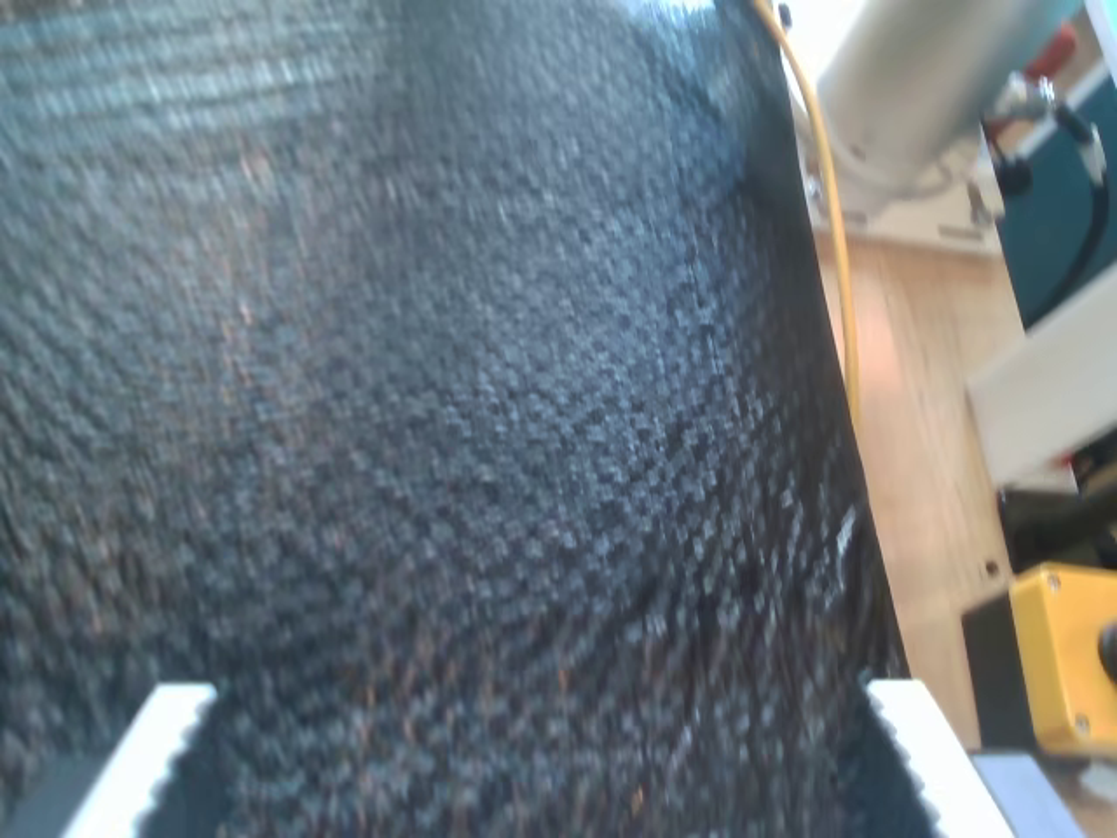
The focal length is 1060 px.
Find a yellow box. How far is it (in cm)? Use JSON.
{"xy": [1056, 673], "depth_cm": 43.3}
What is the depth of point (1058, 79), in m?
0.721
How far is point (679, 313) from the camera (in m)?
0.424
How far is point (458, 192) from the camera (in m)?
0.419
